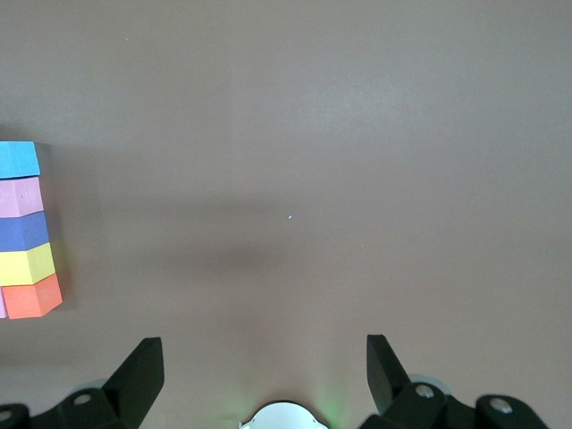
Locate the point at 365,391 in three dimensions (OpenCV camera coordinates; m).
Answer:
(0.159, 0.363, 0.709)

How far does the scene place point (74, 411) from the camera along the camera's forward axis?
0.097 metres

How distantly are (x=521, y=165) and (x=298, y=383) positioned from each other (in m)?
0.594

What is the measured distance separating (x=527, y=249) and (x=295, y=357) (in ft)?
1.607

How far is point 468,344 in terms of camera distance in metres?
0.682

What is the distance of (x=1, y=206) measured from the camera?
0.579 m

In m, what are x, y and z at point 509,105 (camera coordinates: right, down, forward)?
(0.379, -0.188, 0.586)

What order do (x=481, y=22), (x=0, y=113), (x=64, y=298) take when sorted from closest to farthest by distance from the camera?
(x=481, y=22) < (x=0, y=113) < (x=64, y=298)

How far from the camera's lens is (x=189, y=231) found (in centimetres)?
64.6

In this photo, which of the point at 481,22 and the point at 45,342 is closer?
the point at 481,22

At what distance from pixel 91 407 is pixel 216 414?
736 mm

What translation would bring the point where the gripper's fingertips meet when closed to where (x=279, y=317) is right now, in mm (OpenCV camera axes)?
(-7, 140, 515)

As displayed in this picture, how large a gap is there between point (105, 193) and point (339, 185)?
43.0cm

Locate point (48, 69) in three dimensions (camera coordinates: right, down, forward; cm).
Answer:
(-41.4, -25.4, 59.2)

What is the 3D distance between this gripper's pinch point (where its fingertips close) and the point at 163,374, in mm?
49

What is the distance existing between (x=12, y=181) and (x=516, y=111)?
86.2 centimetres

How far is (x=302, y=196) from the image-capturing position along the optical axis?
0.628m

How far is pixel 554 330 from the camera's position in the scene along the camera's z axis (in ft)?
2.202

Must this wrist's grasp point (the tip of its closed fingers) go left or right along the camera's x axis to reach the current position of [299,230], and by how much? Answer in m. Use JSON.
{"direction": "right", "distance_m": 0.032}

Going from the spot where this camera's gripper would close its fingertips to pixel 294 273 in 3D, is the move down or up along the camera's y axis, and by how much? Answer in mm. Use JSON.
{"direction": "down", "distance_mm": 51}

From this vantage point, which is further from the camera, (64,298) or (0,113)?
(64,298)

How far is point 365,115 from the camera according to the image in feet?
1.956

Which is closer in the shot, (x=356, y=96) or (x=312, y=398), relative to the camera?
(x=356, y=96)

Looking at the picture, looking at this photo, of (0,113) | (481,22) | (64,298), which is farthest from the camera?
(64,298)

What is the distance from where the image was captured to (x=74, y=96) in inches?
23.65

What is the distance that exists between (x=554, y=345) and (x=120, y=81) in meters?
0.956

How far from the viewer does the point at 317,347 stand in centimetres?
69.0
